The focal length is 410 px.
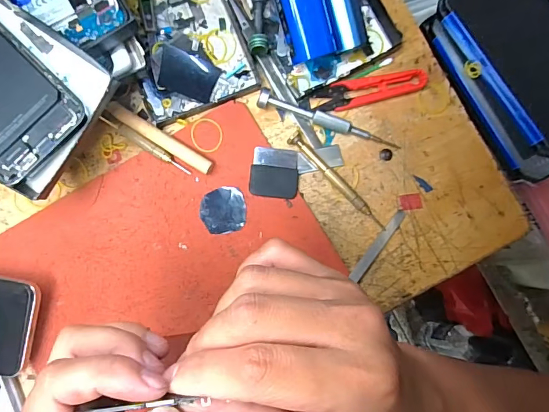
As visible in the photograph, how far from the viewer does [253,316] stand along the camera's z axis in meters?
0.17

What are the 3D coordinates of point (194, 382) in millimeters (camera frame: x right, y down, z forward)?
(-32, 71, 160)

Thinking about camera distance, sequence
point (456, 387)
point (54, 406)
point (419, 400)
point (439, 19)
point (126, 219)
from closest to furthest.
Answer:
point (54, 406)
point (419, 400)
point (456, 387)
point (126, 219)
point (439, 19)

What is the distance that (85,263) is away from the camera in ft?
1.05

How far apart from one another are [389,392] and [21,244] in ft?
0.99

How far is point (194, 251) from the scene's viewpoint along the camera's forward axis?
1.091 feet

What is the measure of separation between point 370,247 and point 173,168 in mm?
180

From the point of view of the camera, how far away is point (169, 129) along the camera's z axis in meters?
0.34

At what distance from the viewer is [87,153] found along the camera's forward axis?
0.34 meters

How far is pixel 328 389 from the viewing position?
15.3 centimetres

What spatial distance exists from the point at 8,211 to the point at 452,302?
29.43 inches

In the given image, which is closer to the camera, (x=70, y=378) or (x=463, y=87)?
(x=70, y=378)

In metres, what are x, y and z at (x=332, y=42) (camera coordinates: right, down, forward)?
(0.046, -0.131, 0.339)

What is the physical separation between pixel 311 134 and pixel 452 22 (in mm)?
161

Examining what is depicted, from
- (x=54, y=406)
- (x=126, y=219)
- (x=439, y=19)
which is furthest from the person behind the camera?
(x=439, y=19)

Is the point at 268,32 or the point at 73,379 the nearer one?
the point at 73,379

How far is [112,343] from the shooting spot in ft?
0.60

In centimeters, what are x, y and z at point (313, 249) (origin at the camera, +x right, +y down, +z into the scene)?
(3.2, 3.6, 34.2)

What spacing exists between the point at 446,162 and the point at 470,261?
8.7cm

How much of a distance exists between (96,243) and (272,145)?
0.17 meters

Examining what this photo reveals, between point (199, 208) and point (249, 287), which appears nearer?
point (249, 287)

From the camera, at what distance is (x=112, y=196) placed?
33.1cm

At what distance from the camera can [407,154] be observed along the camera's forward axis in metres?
0.36
